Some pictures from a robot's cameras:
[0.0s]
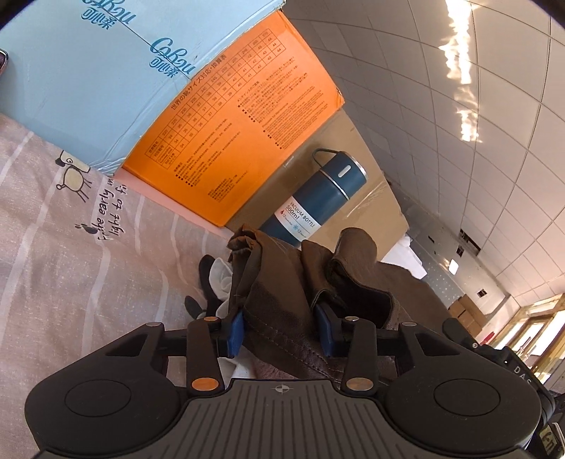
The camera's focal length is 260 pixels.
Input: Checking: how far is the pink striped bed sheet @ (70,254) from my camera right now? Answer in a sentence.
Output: The pink striped bed sheet @ (70,254) sits about 10.3 cm away.
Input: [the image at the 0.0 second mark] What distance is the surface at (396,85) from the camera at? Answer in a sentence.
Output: The depth is 256.6 cm.
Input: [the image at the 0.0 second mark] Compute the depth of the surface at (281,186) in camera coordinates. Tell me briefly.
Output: Around 41.6 cm.
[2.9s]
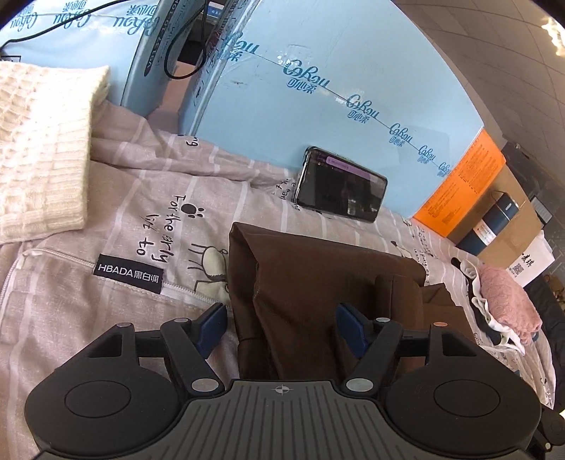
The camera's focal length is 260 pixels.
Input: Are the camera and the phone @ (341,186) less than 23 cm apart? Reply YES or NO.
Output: NO.
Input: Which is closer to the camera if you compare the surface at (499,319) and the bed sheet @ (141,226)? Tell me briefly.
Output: The bed sheet @ (141,226).
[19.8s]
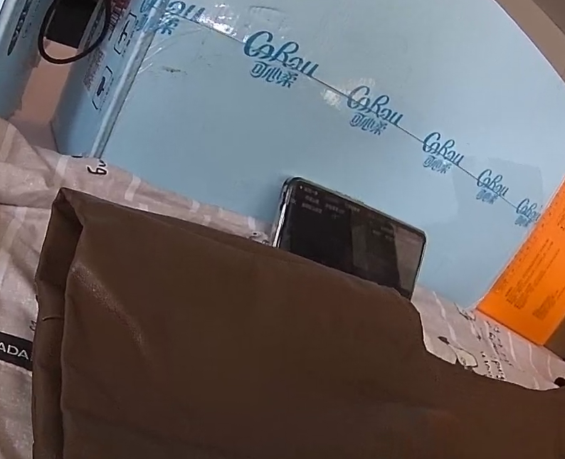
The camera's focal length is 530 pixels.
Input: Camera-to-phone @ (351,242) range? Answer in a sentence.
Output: That's 41.1 cm.
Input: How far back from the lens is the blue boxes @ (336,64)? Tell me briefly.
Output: Somewhere near 35.1 cm.
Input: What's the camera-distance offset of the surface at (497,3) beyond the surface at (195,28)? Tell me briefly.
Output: Something like 8.7 cm.
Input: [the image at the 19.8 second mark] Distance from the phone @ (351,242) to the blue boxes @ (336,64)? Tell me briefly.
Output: Roughly 13.7 cm in a straight line.
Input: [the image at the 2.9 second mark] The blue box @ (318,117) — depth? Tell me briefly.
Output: Roughly 27.1 cm.
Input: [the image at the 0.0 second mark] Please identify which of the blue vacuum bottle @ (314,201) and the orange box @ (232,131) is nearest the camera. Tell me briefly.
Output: The orange box, by the look of it.
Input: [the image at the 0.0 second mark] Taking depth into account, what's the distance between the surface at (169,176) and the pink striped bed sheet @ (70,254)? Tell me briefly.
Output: ~24.3 cm
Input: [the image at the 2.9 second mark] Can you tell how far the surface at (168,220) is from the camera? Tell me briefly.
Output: Around 18.6 cm.
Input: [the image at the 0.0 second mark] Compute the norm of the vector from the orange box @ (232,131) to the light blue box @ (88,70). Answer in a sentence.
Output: My estimate is 21.0 cm.
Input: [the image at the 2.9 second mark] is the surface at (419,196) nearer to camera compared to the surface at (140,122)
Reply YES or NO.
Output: NO.
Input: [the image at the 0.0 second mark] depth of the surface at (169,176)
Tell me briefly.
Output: Close to 32.3 cm.
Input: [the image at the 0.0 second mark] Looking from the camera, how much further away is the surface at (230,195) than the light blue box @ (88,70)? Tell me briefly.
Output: By about 24.5 cm.
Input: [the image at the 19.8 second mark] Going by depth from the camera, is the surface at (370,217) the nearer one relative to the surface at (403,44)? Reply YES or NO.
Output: NO.
